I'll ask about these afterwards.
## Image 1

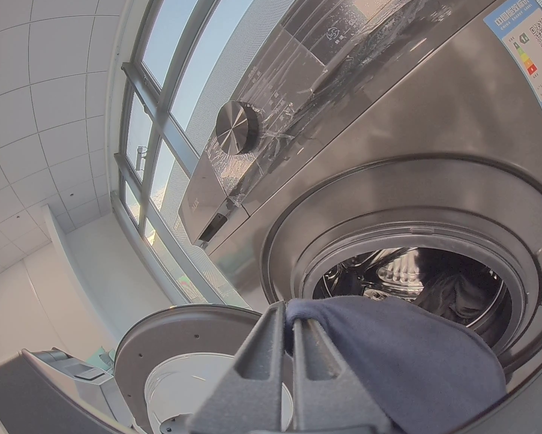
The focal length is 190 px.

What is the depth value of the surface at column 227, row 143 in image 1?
207mm

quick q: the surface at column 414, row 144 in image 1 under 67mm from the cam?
no

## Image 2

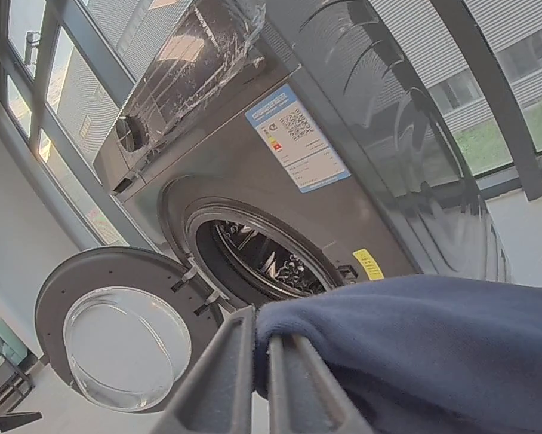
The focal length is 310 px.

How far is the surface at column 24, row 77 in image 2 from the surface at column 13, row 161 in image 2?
1625mm

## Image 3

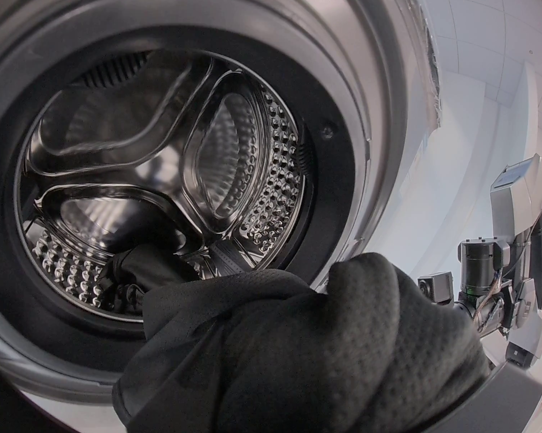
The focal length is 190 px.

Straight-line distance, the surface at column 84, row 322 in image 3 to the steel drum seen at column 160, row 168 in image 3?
272mm

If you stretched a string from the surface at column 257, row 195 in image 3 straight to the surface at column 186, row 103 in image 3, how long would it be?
278mm

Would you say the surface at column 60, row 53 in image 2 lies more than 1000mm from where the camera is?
yes

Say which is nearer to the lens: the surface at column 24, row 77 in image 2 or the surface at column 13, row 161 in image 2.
the surface at column 24, row 77 in image 2

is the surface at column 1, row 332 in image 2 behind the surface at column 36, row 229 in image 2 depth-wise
no

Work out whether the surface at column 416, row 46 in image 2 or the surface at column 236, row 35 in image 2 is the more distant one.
the surface at column 416, row 46 in image 2

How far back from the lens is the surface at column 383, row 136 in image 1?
131mm

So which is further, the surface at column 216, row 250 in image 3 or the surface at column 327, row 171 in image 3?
the surface at column 216, row 250 in image 3

